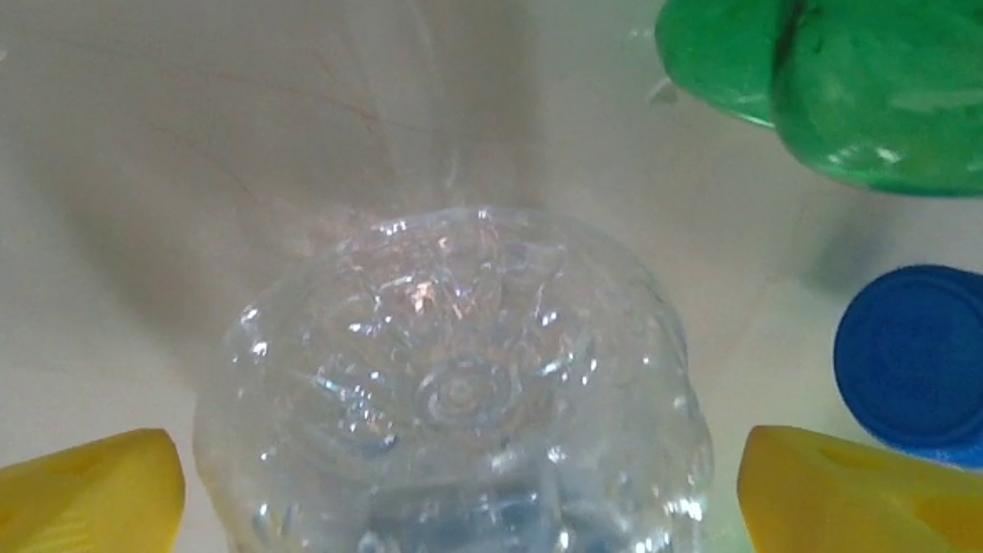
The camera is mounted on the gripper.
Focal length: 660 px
In the OpenGL convention, where the camera looks down the negative z axis, which object has a z value nearer to zero, the green bottle located at (828, 24) or the blue cap located at (910, 330)?
the green bottle
Pulling the green bottle located at (828, 24) toward the side edge of the photo it's farthest from: left or right?
left
Swiping the blue cap located at (910, 330) toward the gripper: left or right, from the camera's view?
left
Is the green bottle located at (828, 24) closer to the image's left edge than to its right edge?
no
